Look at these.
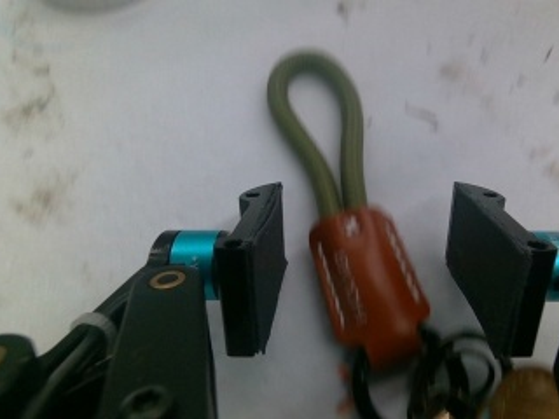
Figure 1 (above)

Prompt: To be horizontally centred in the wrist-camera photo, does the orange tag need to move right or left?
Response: left

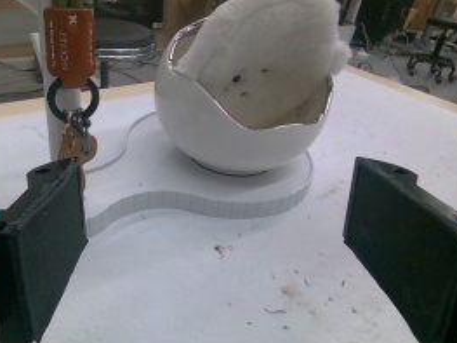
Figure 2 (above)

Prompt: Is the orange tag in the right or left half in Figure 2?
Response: left

